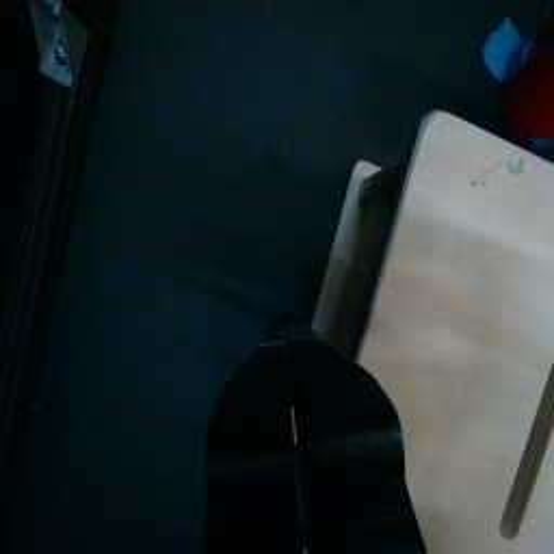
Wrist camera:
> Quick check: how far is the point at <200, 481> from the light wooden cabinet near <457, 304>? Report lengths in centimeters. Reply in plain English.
It comes to 20.6 cm.
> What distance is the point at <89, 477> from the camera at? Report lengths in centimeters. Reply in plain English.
25.0 cm or so.
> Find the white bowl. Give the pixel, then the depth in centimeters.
I don't see the white bowl anywhere in the frame.
